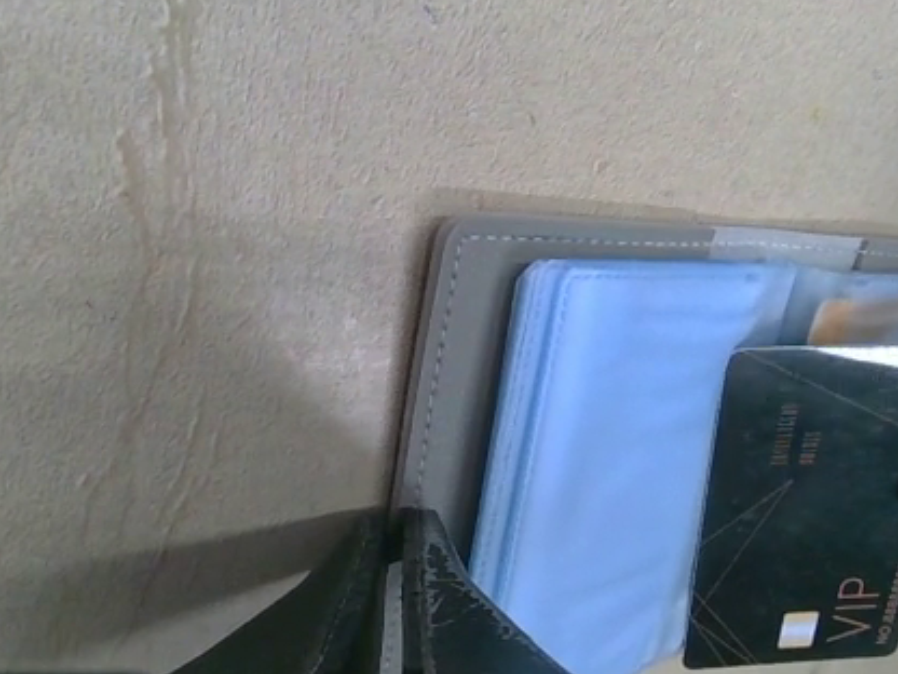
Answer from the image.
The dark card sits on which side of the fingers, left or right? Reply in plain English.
I'm going with right.

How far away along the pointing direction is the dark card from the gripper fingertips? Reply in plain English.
1.8cm forward.

